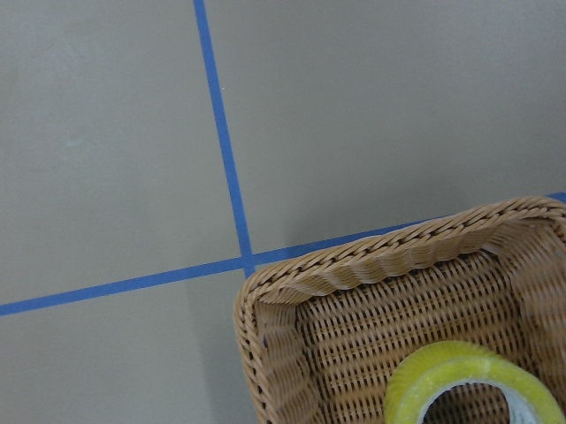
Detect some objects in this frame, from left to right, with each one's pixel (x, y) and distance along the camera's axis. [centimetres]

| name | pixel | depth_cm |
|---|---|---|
| brown wicker basket | [322, 335] | 33.9 |
| yellow tape roll | [435, 368] | 27.8 |

